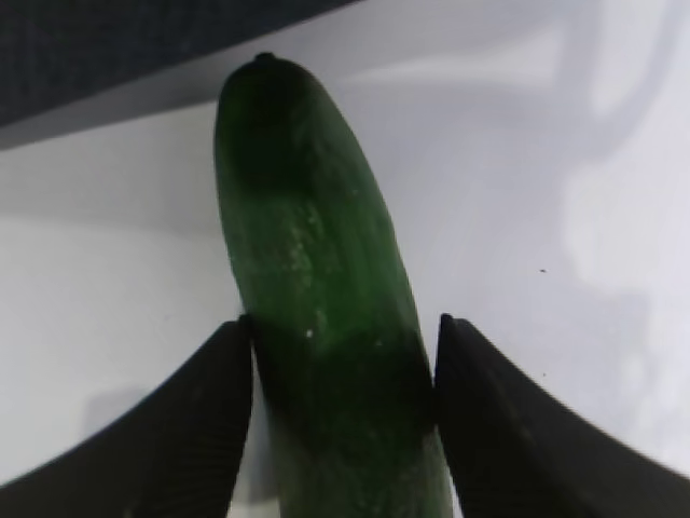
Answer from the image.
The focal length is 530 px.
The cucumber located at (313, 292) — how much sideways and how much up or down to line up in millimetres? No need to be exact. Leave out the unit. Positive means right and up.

[-6, 21]

